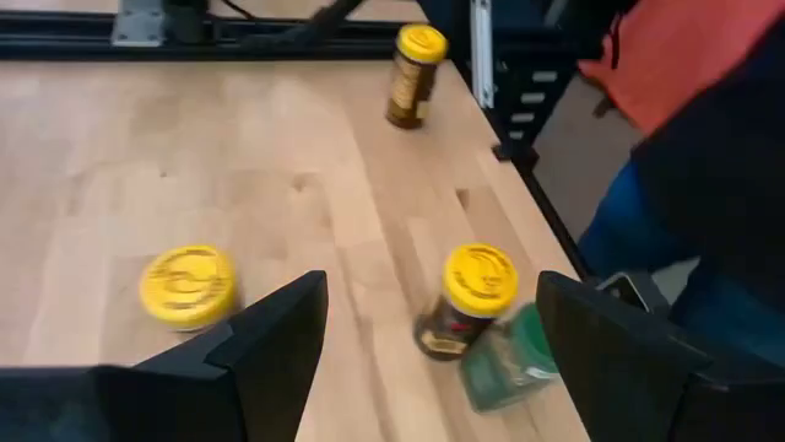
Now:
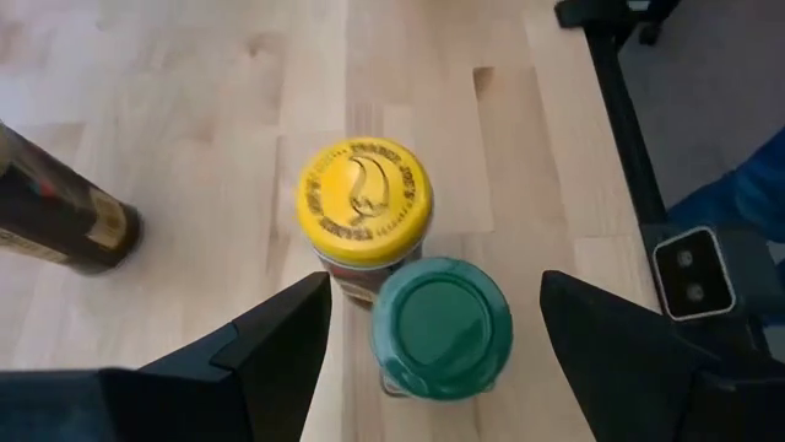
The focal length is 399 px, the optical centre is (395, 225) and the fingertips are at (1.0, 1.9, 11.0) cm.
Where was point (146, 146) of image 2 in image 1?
[236, 266]
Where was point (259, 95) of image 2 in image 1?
[313, 219]
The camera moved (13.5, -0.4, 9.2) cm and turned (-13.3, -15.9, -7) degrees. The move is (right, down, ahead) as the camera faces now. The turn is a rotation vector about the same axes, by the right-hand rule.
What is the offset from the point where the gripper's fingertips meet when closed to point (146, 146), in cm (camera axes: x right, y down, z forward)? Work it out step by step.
Match in image 1: (236, 266)
Lens distortion: small
Corrected for the turn = (236, 266) rotated by (13.3, 15.9, 7) degrees = (356, 161)
Parallax in x = 356 - 146 = 210 px
Pixels from centre = 356 - 395 = -39 px
Depth = (focal length × move right - pixels from centre × move ahead) / parallax = (399 × 13.5 - (-39) × 9.2) / 210 = (5386.5 - (-358.8)) / 210 = 5745.3 / 210 = 27.4 cm
Right of the camera ≈ -17.3 cm
Down from the camera ≈ -5.5 cm
From the fingertips = (right, down, depth) - fingertips = (-17.3, -5.5, 27.4) - (1.0, 1.9, 11.0) = (-18.3, -7.4, 16.4) cm
Would the fingertips close on that exact spot? no
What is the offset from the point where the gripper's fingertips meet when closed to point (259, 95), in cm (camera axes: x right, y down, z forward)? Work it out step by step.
Match in image 1: (313, 219)
Lens distortion: small
Corrected for the turn = (313, 219) rotated by (13.3, 15.9, 7) degrees = (431, 122)
Parallax in x = 431 - 259 = 172 px
Pixels from centre = 431 - 395 = 36 px
Depth = (focal length × move right - pixels from centre × move ahead) / parallax = (399 × 13.5 - 36 × 9.2) / 172 = (5386.5 - 331.2) / 172 = 5055.3 / 172 = 29.4 cm
Right of the camera = (x - centre x) × depth / focal length = (259 - 395) × 29.4 / 399 = -10.0 cm
Down from the camera = (y - centre y) × depth / focal length = (95 - 225) × 29.4 / 399 = -9.6 cm
From the fingertips = (right, down, depth) - fingertips = (-10.0, -9.6, 29.4) - (1.0, 1.9, 11.0) = (-11.0, -11.5, 18.4) cm
Would the fingertips close on that exact spot? no
